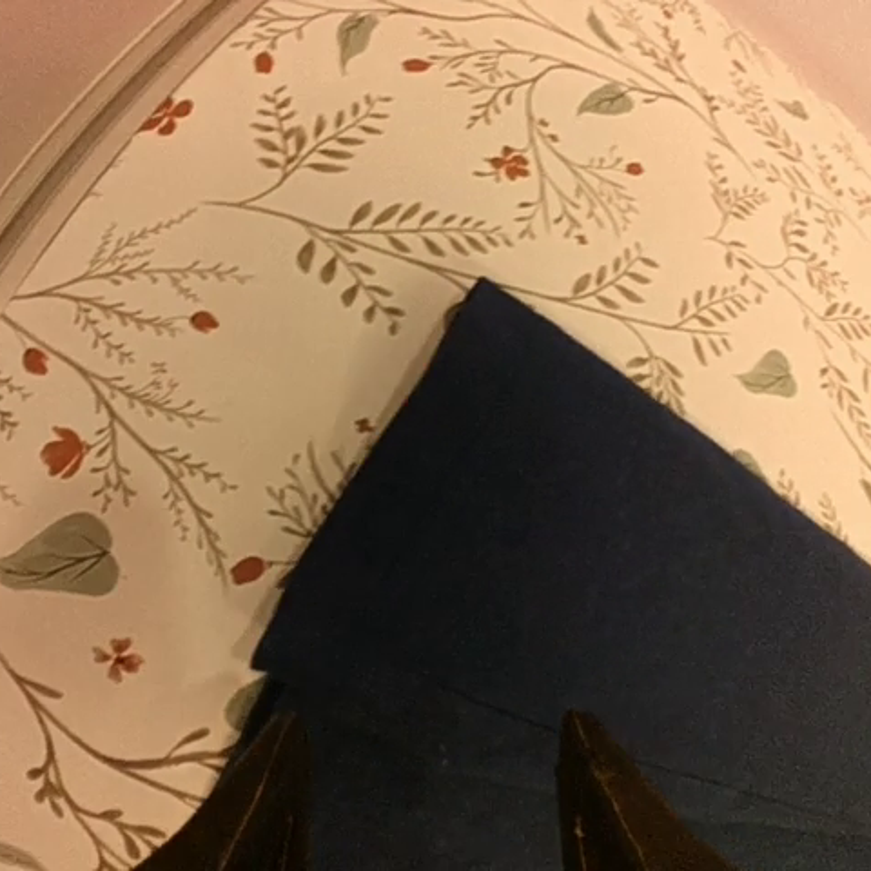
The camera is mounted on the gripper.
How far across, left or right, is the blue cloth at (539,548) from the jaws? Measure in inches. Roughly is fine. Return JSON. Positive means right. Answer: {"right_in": 1}
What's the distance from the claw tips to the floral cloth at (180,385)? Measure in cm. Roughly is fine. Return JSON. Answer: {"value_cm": 10}
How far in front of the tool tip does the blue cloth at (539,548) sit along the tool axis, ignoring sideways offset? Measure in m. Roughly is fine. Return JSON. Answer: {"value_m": 0.06}
